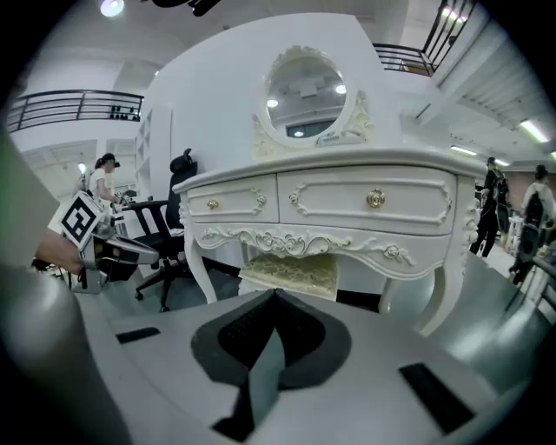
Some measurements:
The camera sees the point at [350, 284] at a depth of 69.3 centimetres.
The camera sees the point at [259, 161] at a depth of 28.3 centimetres.
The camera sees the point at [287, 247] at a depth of 31.7 centimetres.
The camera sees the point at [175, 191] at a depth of 45.8 centimetres.
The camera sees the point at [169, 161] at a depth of 114.6 centimetres.
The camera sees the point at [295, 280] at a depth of 39.0 centimetres.
